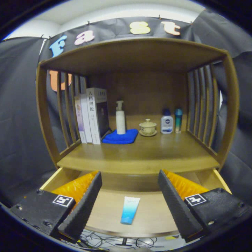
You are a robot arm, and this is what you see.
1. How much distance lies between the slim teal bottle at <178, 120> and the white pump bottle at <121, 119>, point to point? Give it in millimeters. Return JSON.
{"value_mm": 293}
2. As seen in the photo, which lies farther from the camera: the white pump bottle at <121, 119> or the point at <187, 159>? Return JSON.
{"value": "white pump bottle at <121, 119>"}
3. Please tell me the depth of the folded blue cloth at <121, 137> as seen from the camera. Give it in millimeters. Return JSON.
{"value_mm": 484}
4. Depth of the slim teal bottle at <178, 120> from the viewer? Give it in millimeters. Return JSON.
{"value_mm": 535}
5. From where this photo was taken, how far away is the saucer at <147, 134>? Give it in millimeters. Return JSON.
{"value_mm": 522}
